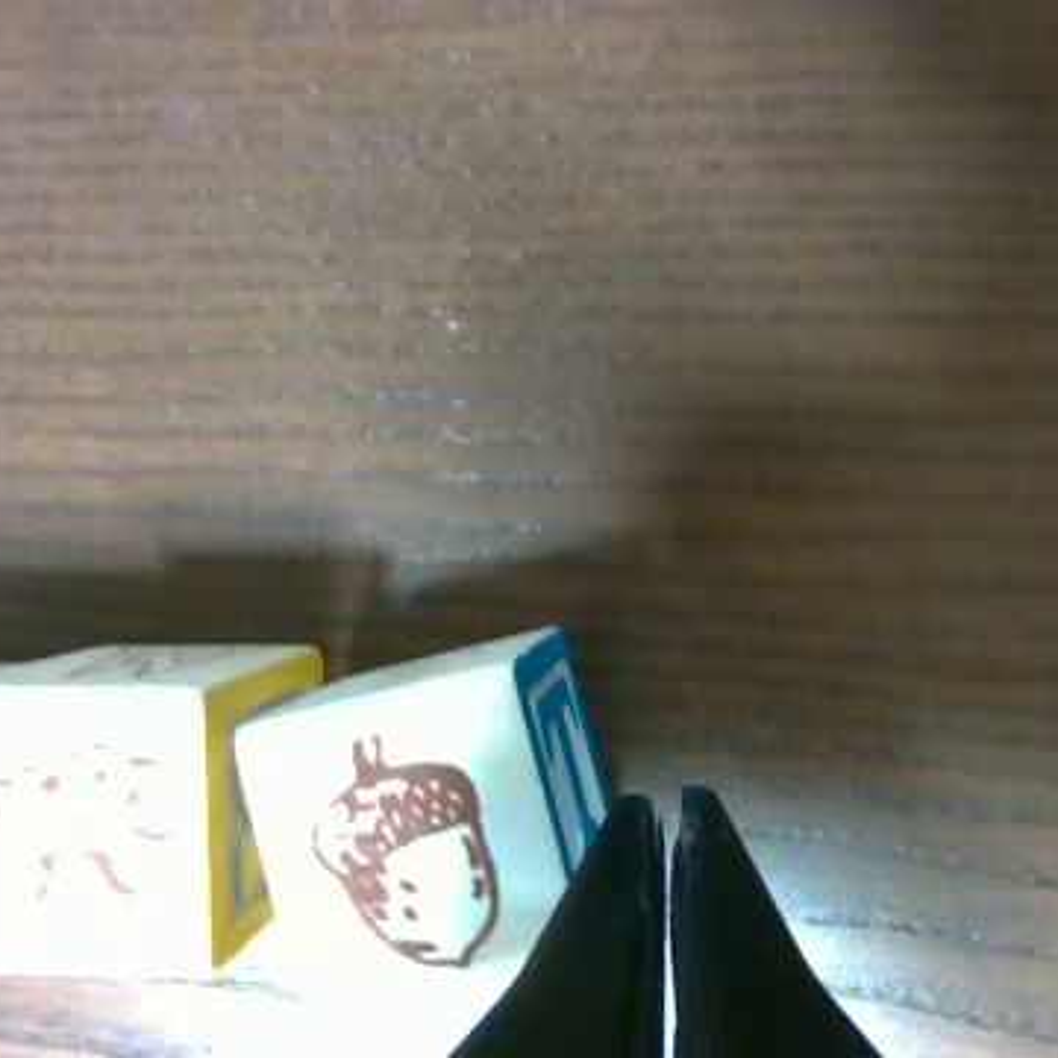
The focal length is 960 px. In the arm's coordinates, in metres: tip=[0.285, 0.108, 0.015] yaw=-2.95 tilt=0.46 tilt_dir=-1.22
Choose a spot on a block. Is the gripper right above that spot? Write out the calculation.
Block: at (92, 833)
Where the gripper would land: (665, 800)
Error right in the picture ≈ -0.055 m
Error up in the picture ≈ 0.004 m
Picture right, in the arm's axes = (cos(yaw), sin(yaw)) = (cos(-2.95), sin(-2.95)) = (-0.982, -0.190)
Picture up, in the arm's axes = (-sin(yaw), cos(yaw)) = (0.190, -0.982)
Move = error right · picture right + error up · picture up = -0.055 · (-0.982, -0.190) + 0.004 · (0.190, -0.982) = (0.055, 0.007) m
New position = tip + move = (0.285, 0.108) + (0.055, 0.007) = (0.340, 0.115) m
Length of the move = √(0.055² + 0.007²) = 0.055 m
Lined up (within 0.02 m)? 0.055 ≥ 0.02, so no
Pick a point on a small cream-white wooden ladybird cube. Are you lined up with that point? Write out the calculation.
Small cream-white wooden ladybird cube: at (418, 774)
Where the gripper would land: (665, 800)
Error right in the picture ≈ -0.022 m
Error up in the picture ≈ 0.010 m
Picture right, in the arm's axes = (cos(yaw), sin(yaw)) = (cos(-2.95), sin(-2.95)) = (-0.982, -0.190)
Picture up, in the arm's axes = (-sin(yaw), cos(yaw)) = (0.190, -0.982)
Move = error right · picture right + error up · picture up = -0.022 · (-0.982, -0.190) + 0.010 · (0.190, -0.982) = (0.024, -0.006) m
New position = tip + move = (0.285, 0.108) + (0.024, -0.006) = (0.309, 0.102) m
Length of the move = √(0.024² + (-0.006)²) = 0.025 m
Lined up (within 0.02 m)? 0.025 ≥ 0.02, so no
